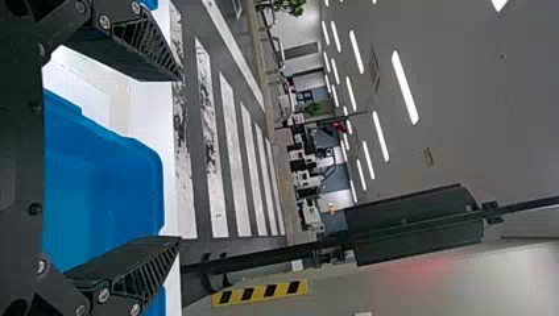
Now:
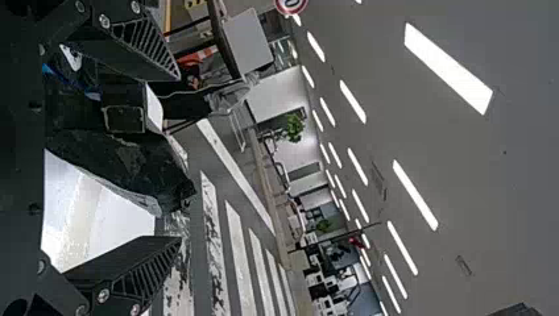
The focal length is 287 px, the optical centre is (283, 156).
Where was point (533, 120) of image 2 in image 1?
[544, 25]
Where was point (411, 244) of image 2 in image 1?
[390, 134]
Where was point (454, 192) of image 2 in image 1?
[442, 91]
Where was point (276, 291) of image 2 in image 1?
[261, 160]
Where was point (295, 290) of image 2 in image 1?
[278, 162]
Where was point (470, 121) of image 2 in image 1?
[482, 18]
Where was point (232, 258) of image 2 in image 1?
[224, 126]
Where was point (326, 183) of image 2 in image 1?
[321, 66]
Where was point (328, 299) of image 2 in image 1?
[306, 172]
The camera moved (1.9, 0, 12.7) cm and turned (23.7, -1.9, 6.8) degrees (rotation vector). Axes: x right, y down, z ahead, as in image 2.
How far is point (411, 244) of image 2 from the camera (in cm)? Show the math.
In image 1: (390, 134)
Lens distortion: small
Corrected for the turn = (390, 134) rotated by (-23.7, 1.9, -6.8) degrees = (410, 242)
Disparity in y = 242 − 244 = -2 px, too small to triangulate
Depth ≈ 547.7 cm
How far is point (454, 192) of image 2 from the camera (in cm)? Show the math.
In image 1: (442, 91)
Lens distortion: small
Corrected for the turn = (442, 91) rotated by (-23.7, 1.9, -6.8) degrees = (450, 192)
Disparity in x = 450 − 454 = -4 px, too small to triangulate
Depth ≈ 335.0 cm
